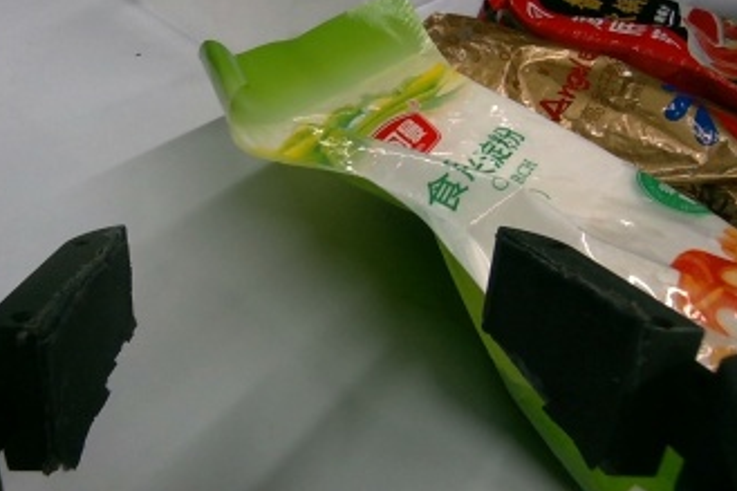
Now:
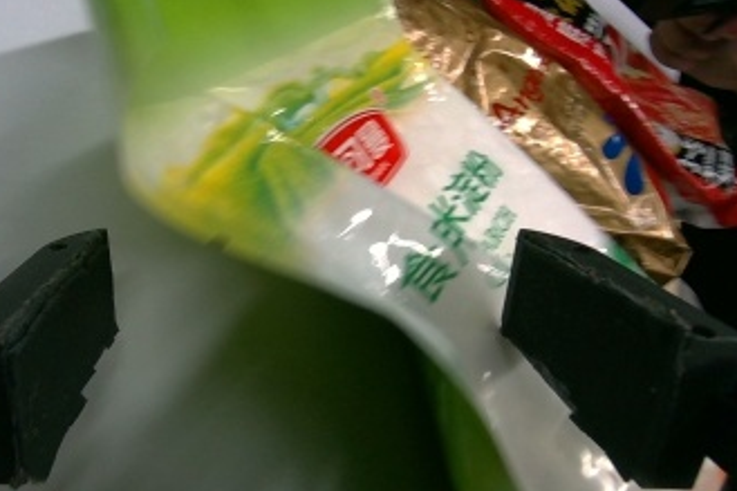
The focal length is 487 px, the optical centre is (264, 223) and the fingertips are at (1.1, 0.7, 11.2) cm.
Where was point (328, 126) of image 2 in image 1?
[374, 127]
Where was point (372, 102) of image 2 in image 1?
[409, 108]
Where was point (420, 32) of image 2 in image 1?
[458, 64]
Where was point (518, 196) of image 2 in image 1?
[540, 151]
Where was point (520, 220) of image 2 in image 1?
[541, 168]
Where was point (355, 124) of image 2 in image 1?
[396, 123]
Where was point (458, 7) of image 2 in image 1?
[493, 38]
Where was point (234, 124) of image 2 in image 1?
[302, 130]
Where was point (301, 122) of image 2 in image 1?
[354, 127]
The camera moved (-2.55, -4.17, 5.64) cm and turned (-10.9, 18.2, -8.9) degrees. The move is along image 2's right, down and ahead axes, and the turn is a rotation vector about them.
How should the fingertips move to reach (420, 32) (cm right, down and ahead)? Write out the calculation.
Same point in image 1: (458, 64)
Lens distortion: small
Corrected for the turn = (458, 64) rotated by (10.9, -18.2, 8.9) degrees = (331, -8)
Shift in x = 331 - 420 = -89 px
Pixels from centre = 331 - 264 = 67 px
Depth = (focal length × move right - pixels from centre × move ahead) / shift = (487 × (-2.55) - 67 × 5.64) / (-89) = (-1241.85 - 377.88) / (-89) = -1619.73 / (-89) = 18.2 cm
Right of the camera = (x - centre x) × depth / focal length = (420 - 264) × 18.2 / 487 = 5.8 cm
Down from the camera = (y - centre y) × depth / focal length = (32 - 223) × 18.2 / 487 = -7.1 cm
From the fingertips = (right, down, depth) - fingertips = (5.8, -7.1, 18.2) - (1.1, 0.7, 11.2) = (4.7, -7.8, 7.0) cm
Between the fingers? no
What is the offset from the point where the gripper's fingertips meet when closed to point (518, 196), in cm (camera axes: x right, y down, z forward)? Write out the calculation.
Same point in image 1: (540, 151)
Lens distortion: small
Corrected for the turn = (540, 151) rotated by (10.9, -18.2, 8.9) degrees = (382, 96)
Shift in x = 382 - 518 = -136 px
Pixels from centre = 382 - 264 = 118 px
Depth = (focal length × move right - pixels from centre × move ahead) / shift = (487 × (-2.55) - 118 × 5.64) / (-136) = (-1241.85 - 665.52) / (-136) = -1907.37 / (-136) = 14.0 cm
Right of the camera = (x - centre x) × depth / focal length = (518 - 264) × 14.0 / 487 = 7.3 cm
Down from the camera = (y - centre y) × depth / focal length = (196 - 223) × 14.0 / 487 = -0.8 cm
From the fingertips = (right, down, depth) - fingertips = (7.3, -0.8, 14.0) - (1.1, 0.7, 11.2) = (6.2, -1.5, 2.8) cm
Between the fingers? no
